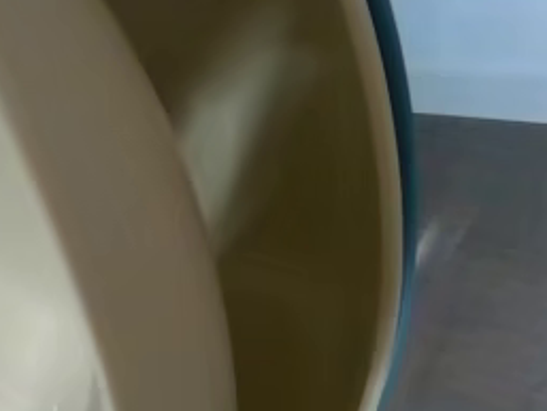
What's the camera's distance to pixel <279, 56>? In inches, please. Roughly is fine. 6 in
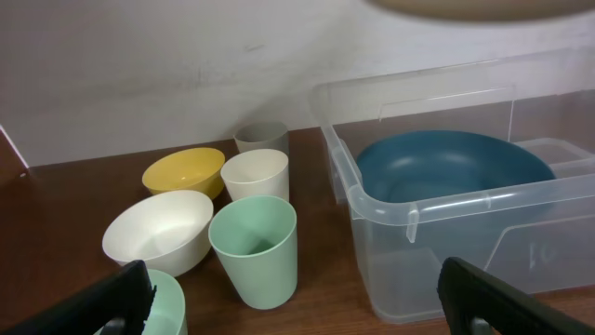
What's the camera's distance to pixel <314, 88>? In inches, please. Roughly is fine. 15 in
